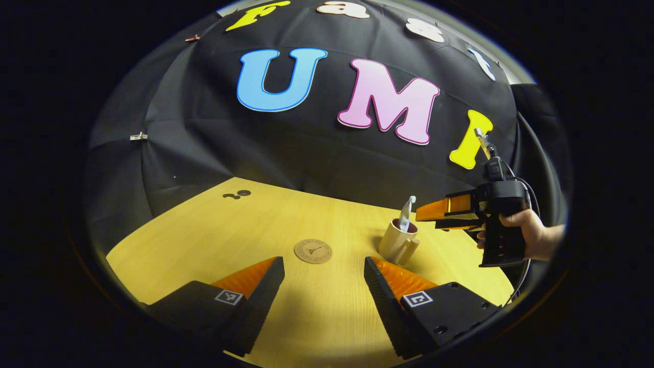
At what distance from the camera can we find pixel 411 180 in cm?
61.8

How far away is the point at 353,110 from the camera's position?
488mm

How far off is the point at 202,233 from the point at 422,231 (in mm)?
736

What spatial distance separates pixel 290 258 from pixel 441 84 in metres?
0.852

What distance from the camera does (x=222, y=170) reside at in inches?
24.91

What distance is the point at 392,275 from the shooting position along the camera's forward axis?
0.351 ft

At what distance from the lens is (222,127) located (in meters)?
0.515

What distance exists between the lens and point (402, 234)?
12.56 inches

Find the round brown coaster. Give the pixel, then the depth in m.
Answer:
(312,251), 0.352 m

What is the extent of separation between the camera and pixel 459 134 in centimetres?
49.7

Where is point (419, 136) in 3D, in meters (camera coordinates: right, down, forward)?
(0.350, -0.223, 0.521)

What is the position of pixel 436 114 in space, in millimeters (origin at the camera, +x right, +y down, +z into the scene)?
(430, -326, 474)

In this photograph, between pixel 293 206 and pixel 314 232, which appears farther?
pixel 293 206

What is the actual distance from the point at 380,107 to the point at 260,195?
0.562 metres

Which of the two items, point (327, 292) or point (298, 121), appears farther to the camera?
point (298, 121)

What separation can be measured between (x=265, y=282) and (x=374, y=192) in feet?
2.051

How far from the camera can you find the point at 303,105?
1.592 ft

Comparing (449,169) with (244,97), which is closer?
(244,97)
